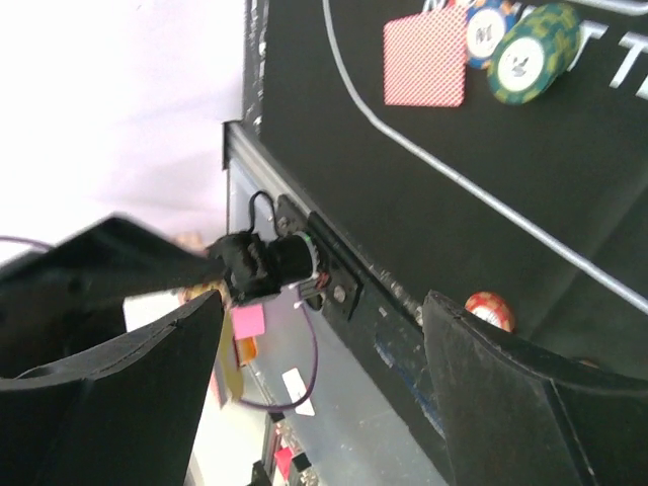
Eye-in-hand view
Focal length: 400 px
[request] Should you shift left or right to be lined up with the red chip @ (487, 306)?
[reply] Right, no doubt.
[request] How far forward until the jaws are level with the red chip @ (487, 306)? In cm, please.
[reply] 7.8 cm more.
